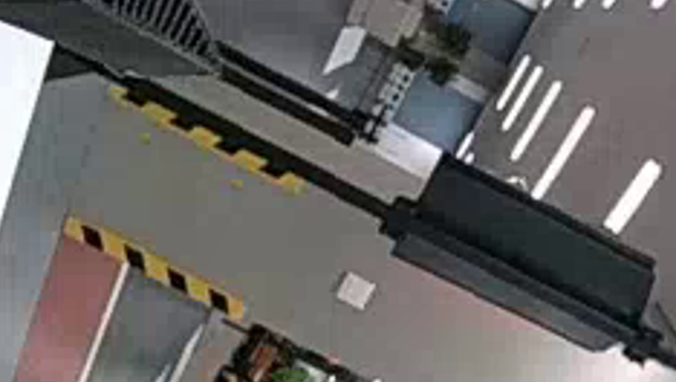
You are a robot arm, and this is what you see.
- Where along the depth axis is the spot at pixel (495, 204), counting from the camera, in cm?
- Maybe 166.2 centimetres.
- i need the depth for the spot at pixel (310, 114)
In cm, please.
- Its depth is about 235.2 centimetres.
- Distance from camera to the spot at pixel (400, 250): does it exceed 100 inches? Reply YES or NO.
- NO
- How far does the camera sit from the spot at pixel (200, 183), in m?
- The camera is 2.462 metres from the spot at pixel (200, 183).
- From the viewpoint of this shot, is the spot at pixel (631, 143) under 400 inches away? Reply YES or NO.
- YES
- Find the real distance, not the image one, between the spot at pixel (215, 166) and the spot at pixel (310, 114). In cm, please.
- Somewhere around 40.8 centimetres.
